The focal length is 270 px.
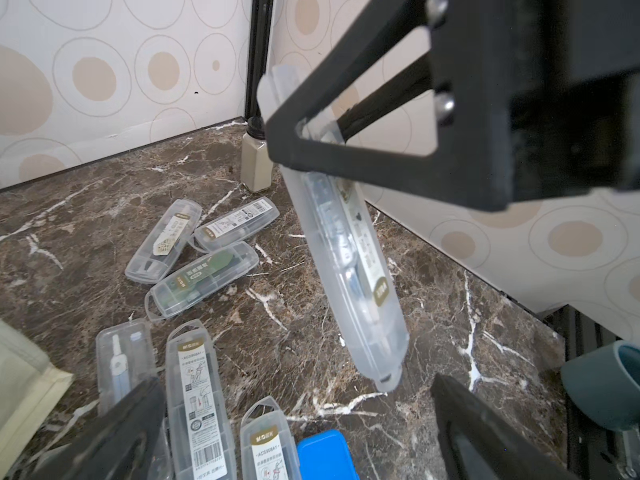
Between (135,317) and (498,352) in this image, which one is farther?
(498,352)

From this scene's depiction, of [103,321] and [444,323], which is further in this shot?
[444,323]

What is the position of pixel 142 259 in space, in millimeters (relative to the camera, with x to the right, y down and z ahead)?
(-210, 21, 300)

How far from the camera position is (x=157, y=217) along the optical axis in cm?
36.5

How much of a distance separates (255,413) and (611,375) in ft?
1.28

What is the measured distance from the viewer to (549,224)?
0.45m

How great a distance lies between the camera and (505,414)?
12.86 inches

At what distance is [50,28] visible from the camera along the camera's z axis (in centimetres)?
31.1

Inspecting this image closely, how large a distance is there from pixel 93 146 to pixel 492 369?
2.204ft

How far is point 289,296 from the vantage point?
34.3 centimetres

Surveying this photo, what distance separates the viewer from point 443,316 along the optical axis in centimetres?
39.4

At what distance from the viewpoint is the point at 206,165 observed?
1.528 ft

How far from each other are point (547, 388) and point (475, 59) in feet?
1.48

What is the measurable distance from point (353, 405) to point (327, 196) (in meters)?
0.25

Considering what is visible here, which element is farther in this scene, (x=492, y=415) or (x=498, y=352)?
(x=498, y=352)

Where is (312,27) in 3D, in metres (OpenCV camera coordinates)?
(-0.017, -0.374, 0.502)

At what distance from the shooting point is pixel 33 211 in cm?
31.5
